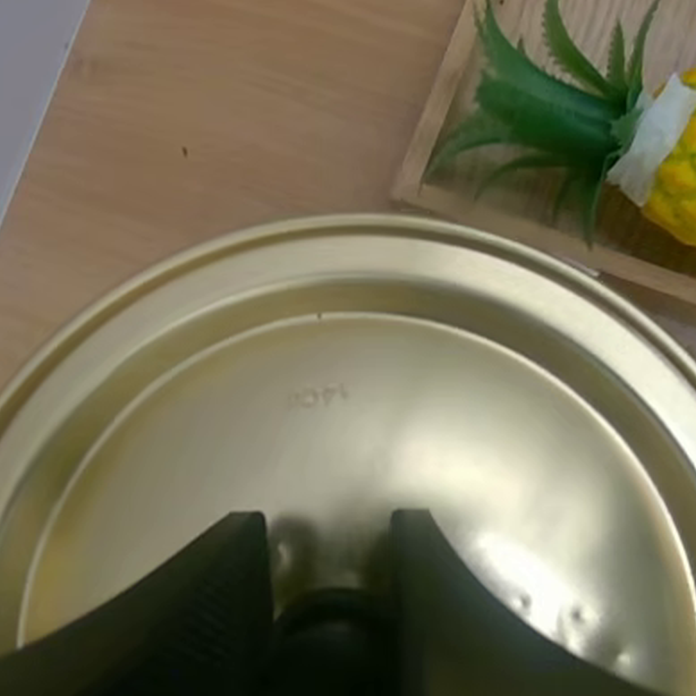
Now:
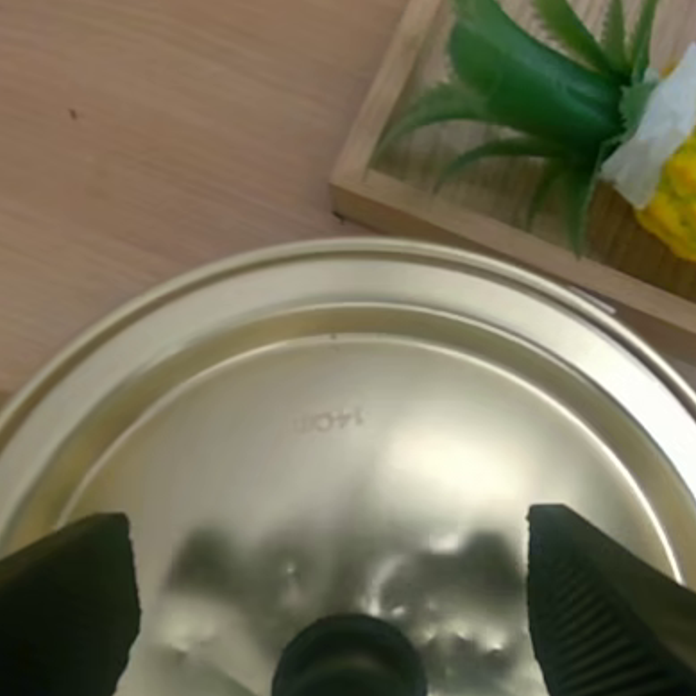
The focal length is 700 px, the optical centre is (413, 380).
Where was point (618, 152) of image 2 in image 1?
[618, 163]
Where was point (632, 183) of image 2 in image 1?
[633, 186]
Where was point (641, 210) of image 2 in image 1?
[642, 206]
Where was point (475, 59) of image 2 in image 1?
[497, 98]
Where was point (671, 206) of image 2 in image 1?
[665, 203]
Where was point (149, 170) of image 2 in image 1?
[246, 193]
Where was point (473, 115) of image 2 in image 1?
[500, 140]
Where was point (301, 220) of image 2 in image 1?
hidden
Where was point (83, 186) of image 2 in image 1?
[195, 209]
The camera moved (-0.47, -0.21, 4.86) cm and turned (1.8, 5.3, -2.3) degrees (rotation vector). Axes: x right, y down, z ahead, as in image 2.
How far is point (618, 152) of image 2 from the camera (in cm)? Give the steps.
In image 1: (618, 163)
Lens distortion: small
With the camera's turn undone = (618, 163) rotated by (-1.8, -5.3, 2.3) degrees = (556, 198)
Parallax in x = 556 - 618 = -62 px
Pixels from centre = 556 - 413 = 143 px
Depth = (focal length × move right - pixels from centre × move ahead) / parallax = (700 × (-0.47) - 143 × 4.86) / (-62) = (-329 - 694.98) / (-62) = -1023.98 / (-62) = 16.5 cm
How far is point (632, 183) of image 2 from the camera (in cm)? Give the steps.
In image 1: (633, 186)
Lens distortion: small
With the camera's turn undone = (633, 186) rotated by (-1.8, -5.3, 2.3) degrees = (569, 221)
Parallax in x = 569 - 632 = -63 px
Pixels from centre = 569 - 413 = 156 px
Depth = (focal length × move right - pixels from centre × move ahead) / parallax = (700 × (-0.47) - 156 × 4.86) / (-63) = (-329 - 758.16) / (-63) = -1087.16 / (-63) = 17.3 cm
